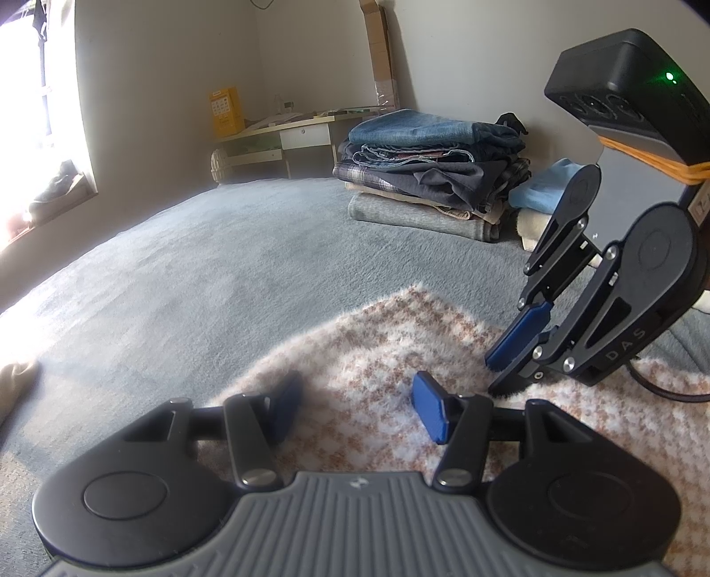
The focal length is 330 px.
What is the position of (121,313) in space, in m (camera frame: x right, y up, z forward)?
(-0.336, -0.017, 0.390)

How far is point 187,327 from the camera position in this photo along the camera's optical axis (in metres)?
0.341

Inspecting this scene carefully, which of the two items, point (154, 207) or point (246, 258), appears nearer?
point (246, 258)

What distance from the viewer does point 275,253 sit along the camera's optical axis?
1.578 feet

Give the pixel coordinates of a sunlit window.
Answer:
[26, 111]

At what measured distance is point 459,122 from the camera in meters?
0.383

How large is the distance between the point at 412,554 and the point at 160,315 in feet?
1.373

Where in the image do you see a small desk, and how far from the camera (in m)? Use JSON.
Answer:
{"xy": [284, 132], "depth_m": 1.521}

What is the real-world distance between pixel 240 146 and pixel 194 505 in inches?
78.32

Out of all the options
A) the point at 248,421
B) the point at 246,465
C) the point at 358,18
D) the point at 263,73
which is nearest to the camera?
the point at 246,465

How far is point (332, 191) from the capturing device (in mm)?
770

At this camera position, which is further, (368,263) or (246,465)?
(368,263)

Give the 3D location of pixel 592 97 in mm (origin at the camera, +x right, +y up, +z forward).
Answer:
(96, 83, 89)

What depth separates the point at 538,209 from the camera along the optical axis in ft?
1.209

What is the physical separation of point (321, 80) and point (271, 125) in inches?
22.03

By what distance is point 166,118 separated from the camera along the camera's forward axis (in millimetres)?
1443

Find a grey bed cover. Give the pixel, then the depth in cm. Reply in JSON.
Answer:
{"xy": [186, 266], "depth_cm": 49.7}

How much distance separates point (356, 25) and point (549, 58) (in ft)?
3.684

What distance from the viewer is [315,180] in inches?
36.29

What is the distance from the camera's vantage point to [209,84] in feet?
5.211
